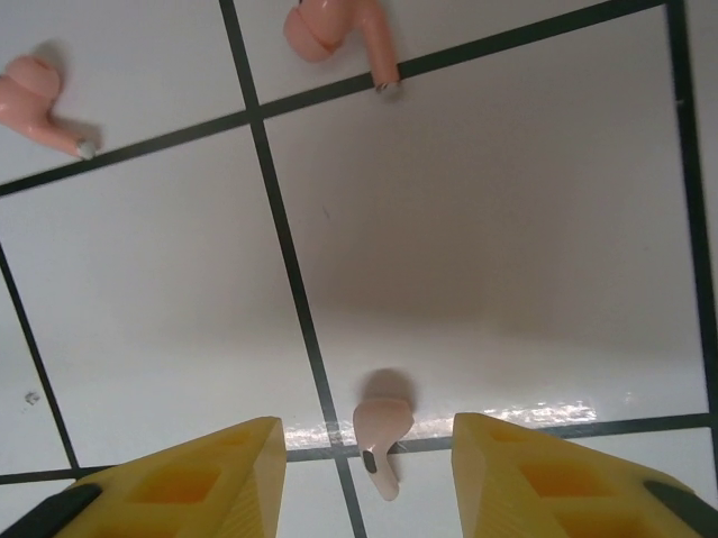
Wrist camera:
[INFO] the pink earbud located at (381, 440) depth value: 5in.
[INFO] estimated depth of pixel (469, 280): 5in.
[INFO] measured depth of pixel (460, 297): 5in.
[INFO] pixel (208, 91) z distance from camera: 5in.
[INFO] pixel (593, 338) camera range: 4in.
[INFO] pixel (642, 34) camera depth: 4in.
[INFO] pixel (580, 84) camera depth: 4in.
[INFO] pixel (534, 30) z-depth: 4in.
